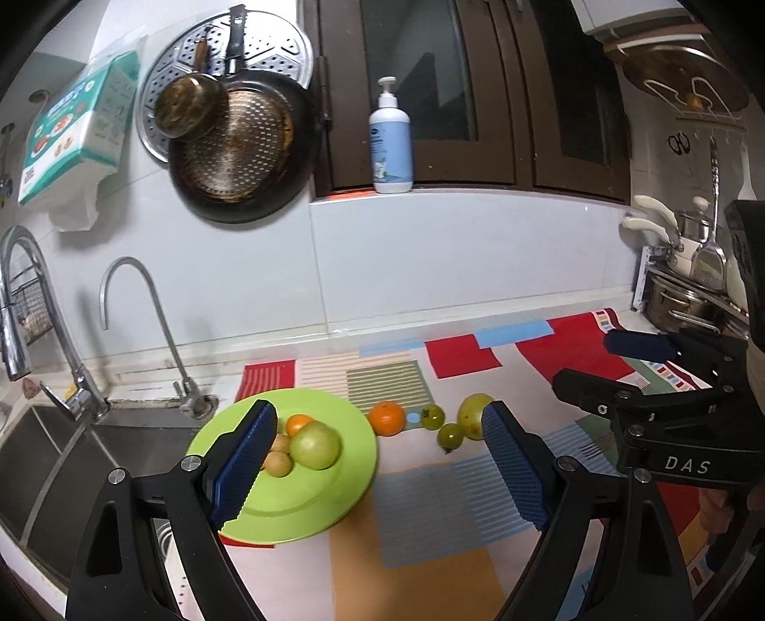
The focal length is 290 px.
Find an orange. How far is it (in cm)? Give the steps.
Position in the image: (386, 417)
Edges: (371, 426), (403, 410)
Size in pixels = √((403 - 371)² + (426 - 410)²) = 36 px
Actual size ≈ 4.0 cm
Distance = focal length × actual size / size in pixels = 290 × 4.0 / 36 = 32.2 cm
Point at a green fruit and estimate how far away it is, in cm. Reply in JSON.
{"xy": [314, 447], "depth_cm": 25.8}
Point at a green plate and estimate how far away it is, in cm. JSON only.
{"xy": [290, 508], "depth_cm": 22.8}
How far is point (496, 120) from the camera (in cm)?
41.1
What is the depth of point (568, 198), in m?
0.43
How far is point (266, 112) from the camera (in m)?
0.27
